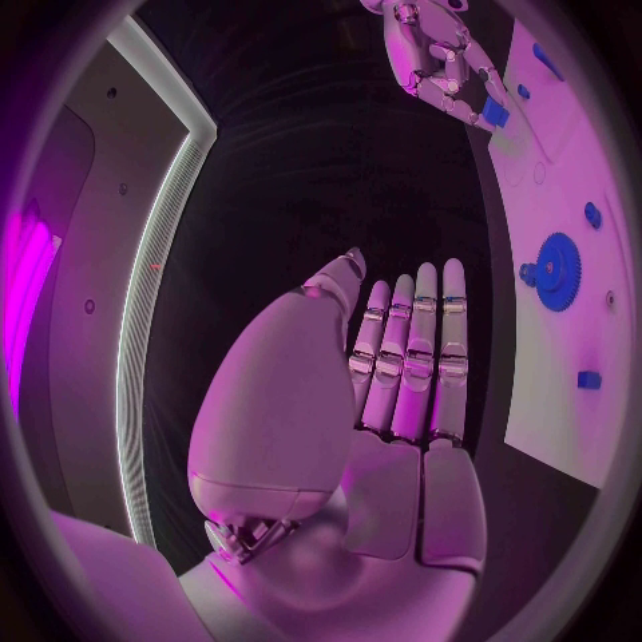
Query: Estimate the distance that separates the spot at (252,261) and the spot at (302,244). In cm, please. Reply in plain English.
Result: Straight-line distance, the spot at (252,261) to the spot at (302,244): 20.4 centimeters.
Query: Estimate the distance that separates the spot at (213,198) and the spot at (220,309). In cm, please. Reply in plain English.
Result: Straight-line distance, the spot at (213,198) to the spot at (220,309): 54.7 centimeters.
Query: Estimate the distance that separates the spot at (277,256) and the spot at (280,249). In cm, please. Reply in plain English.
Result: Straight-line distance, the spot at (277,256) to the spot at (280,249): 2.0 centimeters.
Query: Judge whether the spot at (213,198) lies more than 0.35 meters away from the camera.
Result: Yep
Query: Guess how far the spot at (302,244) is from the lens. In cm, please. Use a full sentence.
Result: The spot at (302,244) sits 54.5 centimeters from the camera.
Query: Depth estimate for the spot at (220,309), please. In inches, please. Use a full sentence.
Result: The spot at (220,309) lies at roughly 25.4 inches from the camera.
